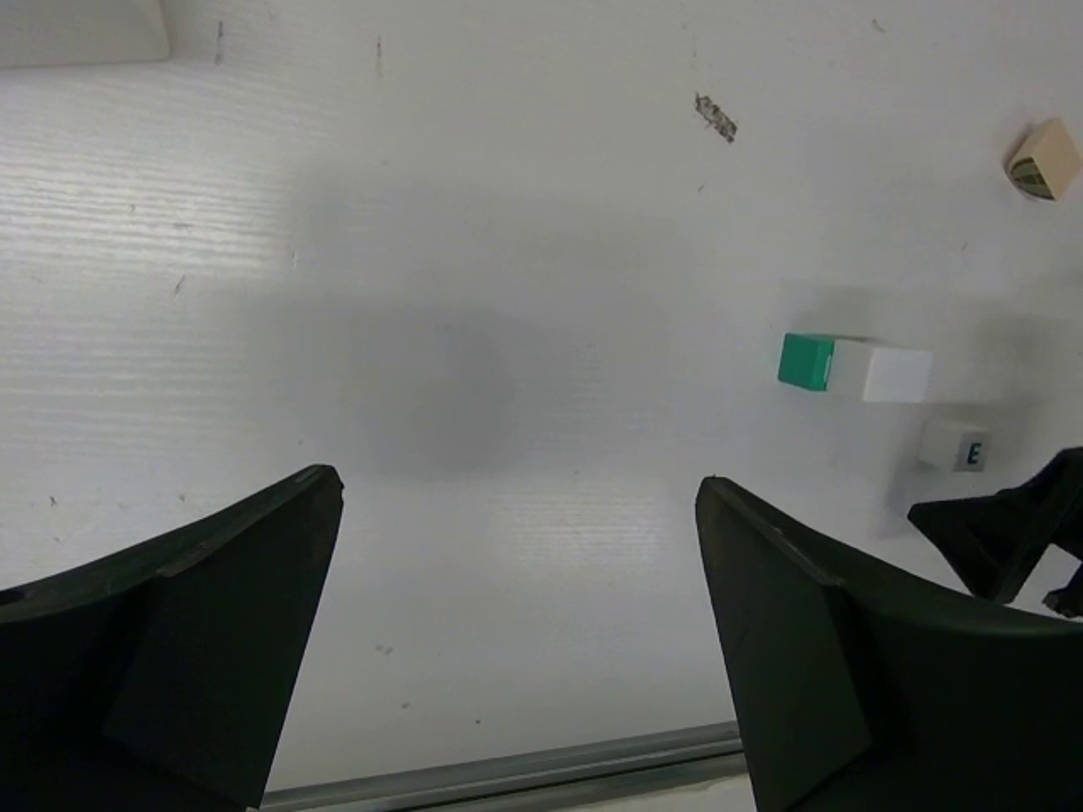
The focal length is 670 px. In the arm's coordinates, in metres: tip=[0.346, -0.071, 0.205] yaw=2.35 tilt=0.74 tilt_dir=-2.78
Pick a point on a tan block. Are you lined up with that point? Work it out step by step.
Tan block: pixel (1043, 159)
Spot straight below the gripper: (395, 366)
Offset right in the picture ≈ 0.395 m
Offset up in the picture ≈ 0.116 m
Picture right, in the arm's axes = (cos(yaw), sin(yaw)) = (cos(2.35), sin(2.35)) = (-0.703, 0.711)
Picture up, in the arm's axes = (-sin(yaw), cos(yaw)) = (-0.711, -0.703)
Move = offset right × picture right + offset up × picture up = 0.395 × (-0.703, 0.711) + 0.116 × (-0.711, -0.703) = (-0.360, 0.199) m
Target = tip + move = (0.346, -0.071) + (-0.360, 0.199) = (-0.014, 0.128) m
Distance to move = √((-0.360)² + 0.199²) = 0.411 m
Lined up (within 0.02 m)? 0.411 ≥ 0.02, so no
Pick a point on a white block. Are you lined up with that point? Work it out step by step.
White block: pixel (892, 373)
Spot straight below the gripper: (395, 366)
Offset right in the picture ≈ 0.257 m
Offset up in the picture ≈ -0.005 m
Picture right, in the arm's axes = (cos(yaw), sin(yaw)) = (cos(2.35), sin(2.35)) = (-0.703, 0.711)
Picture up, in the arm's axes = (-sin(yaw), cos(yaw)) = (-0.711, -0.703)
Move = offset right × picture right + offset up × picture up = 0.257 × (-0.703, 0.711) + (-0.005) × (-0.711, -0.703) = (-0.177, 0.186) m
Target = tip + move = (0.346, -0.071) + (-0.177, 0.186) = (0.169, 0.115) m
Distance to move = √((-0.177)² + 0.186²) = 0.257 m
Lined up (within 0.02 m)? 0.257 ≥ 0.02, so no
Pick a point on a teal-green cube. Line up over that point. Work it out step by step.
Teal-green cube: pixel (808, 361)
Spot straight below the gripper: (395, 366)
Offset right in the picture ≈ 0.233 m
Offset up in the picture ≈ -0.004 m
Picture right, in the arm's axes = (cos(yaw), sin(yaw)) = (cos(2.35), sin(2.35)) = (-0.703, 0.711)
Picture up, in the arm's axes = (-sin(yaw), cos(yaw)) = (-0.711, -0.703)
Move = offset right × picture right + offset up × picture up = 0.233 × (-0.703, 0.711) + (-0.004) × (-0.711, -0.703) = (-0.161, 0.168) m
Target = tip + move = (0.346, -0.071) + (-0.161, 0.168) = (0.185, 0.097) m
Distance to move = √((-0.161)² + 0.168²) = 0.233 m
Already lined up (within 0.02 m)? 0.233 ≥ 0.02, so no
